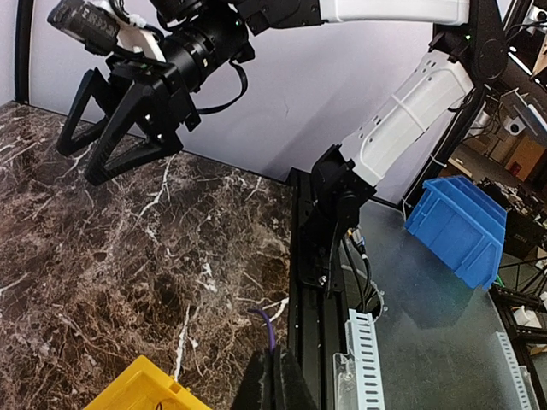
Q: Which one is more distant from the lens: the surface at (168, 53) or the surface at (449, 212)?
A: The surface at (449, 212).
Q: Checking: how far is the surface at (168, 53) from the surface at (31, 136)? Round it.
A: 17 inches.
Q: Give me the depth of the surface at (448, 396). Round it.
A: 12 inches.
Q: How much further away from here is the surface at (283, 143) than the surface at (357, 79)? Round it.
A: 4 inches.
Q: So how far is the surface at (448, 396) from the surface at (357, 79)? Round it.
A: 22 inches.
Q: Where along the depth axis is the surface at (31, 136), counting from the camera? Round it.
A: 17 inches.
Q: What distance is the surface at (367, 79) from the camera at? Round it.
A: 20 inches.
